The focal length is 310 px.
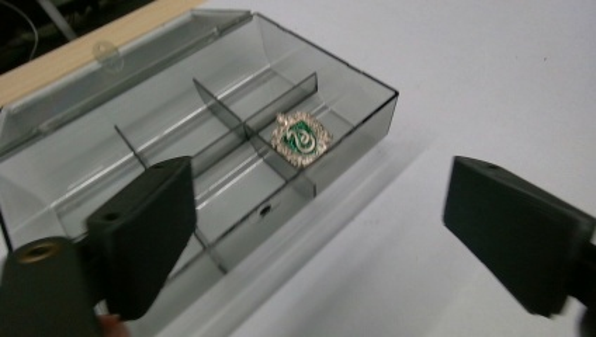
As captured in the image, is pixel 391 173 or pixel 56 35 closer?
pixel 391 173

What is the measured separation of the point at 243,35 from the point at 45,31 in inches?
65.46

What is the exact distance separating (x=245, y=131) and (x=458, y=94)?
0.484 ft

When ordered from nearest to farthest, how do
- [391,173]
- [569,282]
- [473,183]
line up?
[569,282] → [473,183] → [391,173]

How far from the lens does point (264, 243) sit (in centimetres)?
16.5

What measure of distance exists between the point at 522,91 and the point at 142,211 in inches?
9.45

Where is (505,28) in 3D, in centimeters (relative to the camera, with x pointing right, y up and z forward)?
(16.7, 11.3, 24.5)

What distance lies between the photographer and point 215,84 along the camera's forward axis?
224mm

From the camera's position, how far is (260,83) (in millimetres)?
230

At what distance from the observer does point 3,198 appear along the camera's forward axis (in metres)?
0.15

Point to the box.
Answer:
[212,141]

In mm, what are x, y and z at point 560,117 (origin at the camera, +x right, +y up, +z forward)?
(165, 33, 191)

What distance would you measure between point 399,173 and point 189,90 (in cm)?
15.3

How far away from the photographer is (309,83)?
19.9 cm

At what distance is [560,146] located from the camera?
0.18 meters

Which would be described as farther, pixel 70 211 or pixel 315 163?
pixel 70 211

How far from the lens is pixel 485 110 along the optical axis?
7.87 inches

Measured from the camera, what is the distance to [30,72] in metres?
0.30

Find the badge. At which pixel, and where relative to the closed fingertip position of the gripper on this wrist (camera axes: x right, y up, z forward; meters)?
(302, 138), offset (-0.007, 0.027, 0.080)
